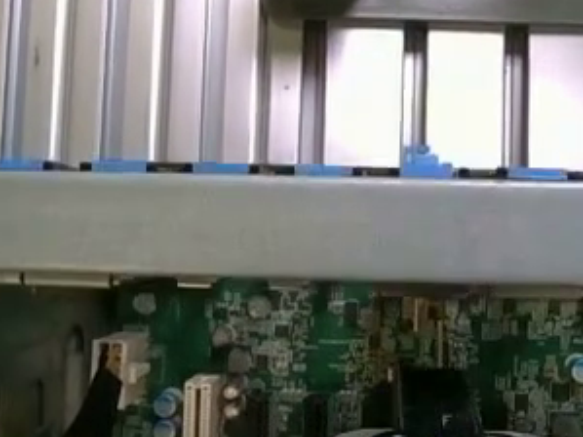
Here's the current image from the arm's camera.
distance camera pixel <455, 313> Estimated at 0.269m.
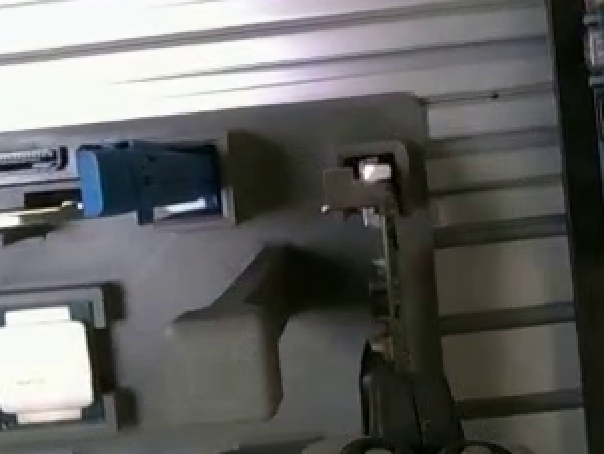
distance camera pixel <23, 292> Estimated at 0.352m.
